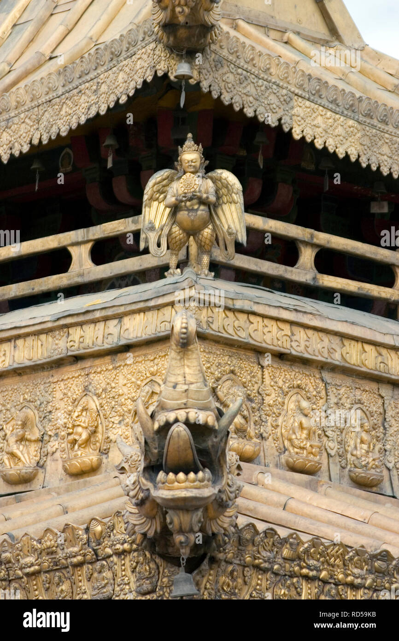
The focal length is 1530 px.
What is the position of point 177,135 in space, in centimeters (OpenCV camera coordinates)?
(-19, -161, 1338)

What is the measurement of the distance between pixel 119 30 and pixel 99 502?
4.99 meters

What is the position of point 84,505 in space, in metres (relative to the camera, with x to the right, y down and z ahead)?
(-0.86, 1.38, 11.42)

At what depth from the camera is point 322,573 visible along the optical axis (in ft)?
35.7

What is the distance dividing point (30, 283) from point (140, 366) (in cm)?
231

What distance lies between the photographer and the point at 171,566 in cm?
1047

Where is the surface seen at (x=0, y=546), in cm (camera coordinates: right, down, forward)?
(-145, 164, 1116)

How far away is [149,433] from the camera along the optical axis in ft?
32.9

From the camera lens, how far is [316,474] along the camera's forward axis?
1277 centimetres

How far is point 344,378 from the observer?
13.3 metres

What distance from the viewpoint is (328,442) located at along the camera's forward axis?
42.4 ft

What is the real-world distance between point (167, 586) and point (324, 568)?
1.19 metres

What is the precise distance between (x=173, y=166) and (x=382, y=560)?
182 inches

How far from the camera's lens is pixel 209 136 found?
44.2 ft

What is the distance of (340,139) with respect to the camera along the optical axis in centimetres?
1397

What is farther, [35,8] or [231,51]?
[35,8]

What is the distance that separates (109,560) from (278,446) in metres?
2.33

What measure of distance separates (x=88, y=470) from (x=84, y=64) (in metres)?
3.65

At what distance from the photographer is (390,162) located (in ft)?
47.2
